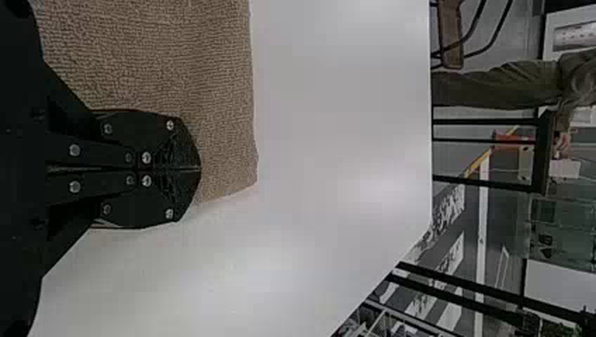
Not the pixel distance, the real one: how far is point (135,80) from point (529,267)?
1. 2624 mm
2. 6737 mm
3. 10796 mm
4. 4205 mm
3. 10796 mm
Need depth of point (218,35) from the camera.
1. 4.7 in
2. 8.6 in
2. 8.6 in
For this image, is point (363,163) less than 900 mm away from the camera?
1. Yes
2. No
1. Yes
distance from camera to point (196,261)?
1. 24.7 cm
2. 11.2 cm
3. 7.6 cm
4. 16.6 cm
1. 24.7 cm
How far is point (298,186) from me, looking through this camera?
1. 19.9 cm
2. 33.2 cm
2. 33.2 cm
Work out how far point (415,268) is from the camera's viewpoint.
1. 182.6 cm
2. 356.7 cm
1. 182.6 cm
